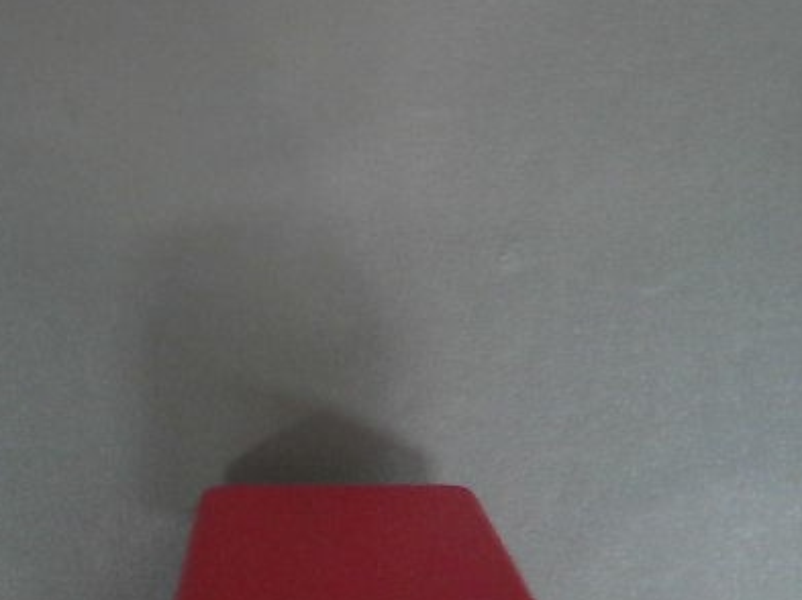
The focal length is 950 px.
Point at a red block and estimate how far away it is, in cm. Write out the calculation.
Location: (294, 564)
Endpoints: (186, 565), (513, 565)
Size in the image = 513 - 186 = 327 px
Actual size ≈ 4.4 cm
Distance from the camera = focal length × actual size / size in the image = 950 × 4.4 / 327 = 12.8 cm
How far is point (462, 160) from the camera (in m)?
0.177
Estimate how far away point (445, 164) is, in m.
0.177
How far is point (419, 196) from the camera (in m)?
0.176
